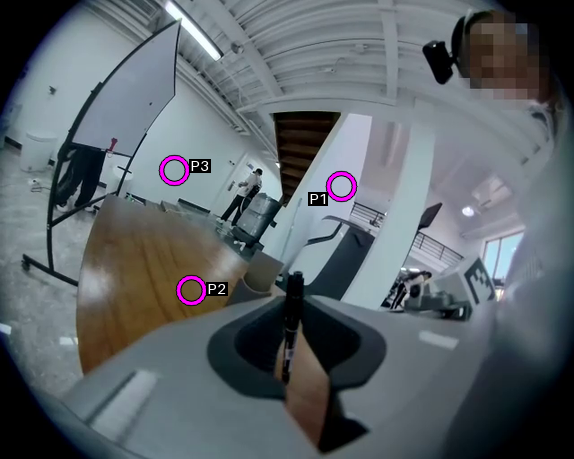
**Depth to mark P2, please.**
0.27 m.

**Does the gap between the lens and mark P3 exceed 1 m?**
Yes.

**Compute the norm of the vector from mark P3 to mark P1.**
3.25 m.

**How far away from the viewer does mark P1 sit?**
2.11 m.

